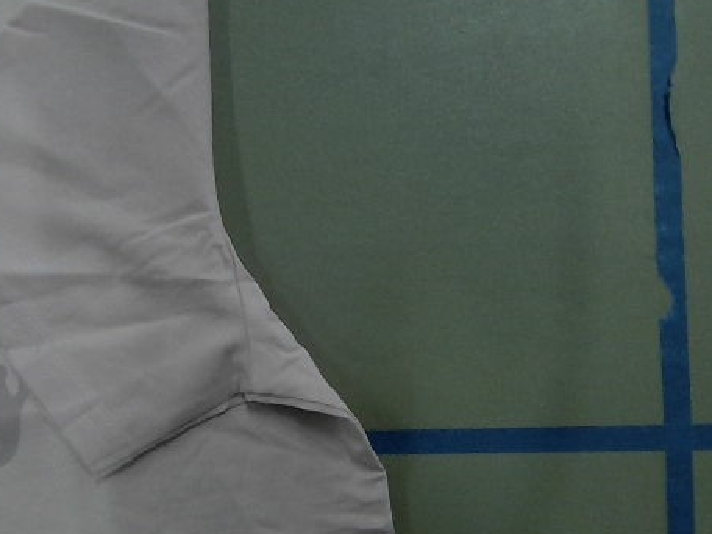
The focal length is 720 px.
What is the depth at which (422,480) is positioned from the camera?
0.937ft

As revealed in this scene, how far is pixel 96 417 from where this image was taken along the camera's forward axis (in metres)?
0.293

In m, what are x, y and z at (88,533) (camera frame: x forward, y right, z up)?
(0.292, -0.113, -0.112)

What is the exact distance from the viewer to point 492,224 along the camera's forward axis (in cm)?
29.1

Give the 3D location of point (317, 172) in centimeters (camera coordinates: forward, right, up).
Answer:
(29.7, -1.6, 3.9)

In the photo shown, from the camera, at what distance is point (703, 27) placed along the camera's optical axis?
290mm

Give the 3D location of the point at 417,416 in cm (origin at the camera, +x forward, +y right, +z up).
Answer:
(28.8, 2.4, -5.9)

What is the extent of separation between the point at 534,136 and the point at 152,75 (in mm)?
159

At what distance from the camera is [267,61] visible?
30.2cm

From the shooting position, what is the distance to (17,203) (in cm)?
30.2

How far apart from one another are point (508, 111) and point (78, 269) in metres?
0.187

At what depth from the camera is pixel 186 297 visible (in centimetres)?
29.2

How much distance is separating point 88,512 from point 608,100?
269mm

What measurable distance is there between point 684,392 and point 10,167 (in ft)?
0.948

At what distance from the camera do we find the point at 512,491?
11.15 inches

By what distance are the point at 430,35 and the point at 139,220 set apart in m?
0.141

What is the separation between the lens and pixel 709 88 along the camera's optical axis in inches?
11.36

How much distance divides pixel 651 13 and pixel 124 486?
283 millimetres
